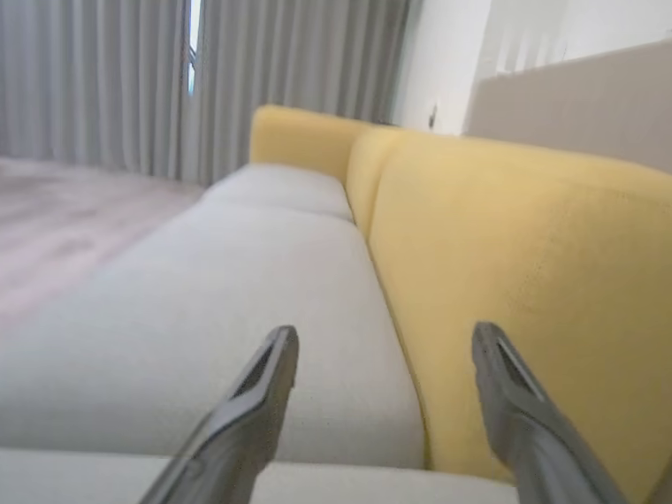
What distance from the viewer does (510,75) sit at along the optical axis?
4.279 ft

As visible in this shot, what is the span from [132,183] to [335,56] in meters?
1.689

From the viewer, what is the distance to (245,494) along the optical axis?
0.074 metres

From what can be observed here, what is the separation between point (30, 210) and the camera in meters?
2.249

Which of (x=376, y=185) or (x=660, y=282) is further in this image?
(x=376, y=185)

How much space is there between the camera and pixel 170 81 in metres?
3.367

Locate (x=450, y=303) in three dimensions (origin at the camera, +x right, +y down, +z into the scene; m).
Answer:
(0.155, 0.069, 0.574)

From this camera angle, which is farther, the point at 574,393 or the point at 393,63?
the point at 393,63

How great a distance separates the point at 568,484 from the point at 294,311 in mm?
650

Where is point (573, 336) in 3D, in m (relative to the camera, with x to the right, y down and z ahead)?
(0.245, 0.086, 0.422)

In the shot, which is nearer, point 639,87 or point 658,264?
point 658,264

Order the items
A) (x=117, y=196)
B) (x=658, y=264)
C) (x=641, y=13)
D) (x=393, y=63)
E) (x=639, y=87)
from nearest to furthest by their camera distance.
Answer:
(x=658, y=264), (x=639, y=87), (x=641, y=13), (x=117, y=196), (x=393, y=63)

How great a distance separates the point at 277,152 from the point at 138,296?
6.846ft

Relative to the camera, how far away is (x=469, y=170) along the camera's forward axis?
671 millimetres

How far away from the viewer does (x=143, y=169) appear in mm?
3516

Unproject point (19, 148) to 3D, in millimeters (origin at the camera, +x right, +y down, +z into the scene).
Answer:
(-2287, -744, 3436)

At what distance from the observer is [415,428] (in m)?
0.538

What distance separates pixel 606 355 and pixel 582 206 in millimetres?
160

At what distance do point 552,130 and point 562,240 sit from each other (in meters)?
0.698

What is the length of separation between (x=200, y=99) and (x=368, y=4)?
1.375m

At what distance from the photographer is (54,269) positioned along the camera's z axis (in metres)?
1.610

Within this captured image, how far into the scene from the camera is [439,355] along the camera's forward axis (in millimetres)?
576

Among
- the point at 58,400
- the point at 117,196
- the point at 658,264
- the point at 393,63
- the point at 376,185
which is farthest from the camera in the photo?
the point at 393,63
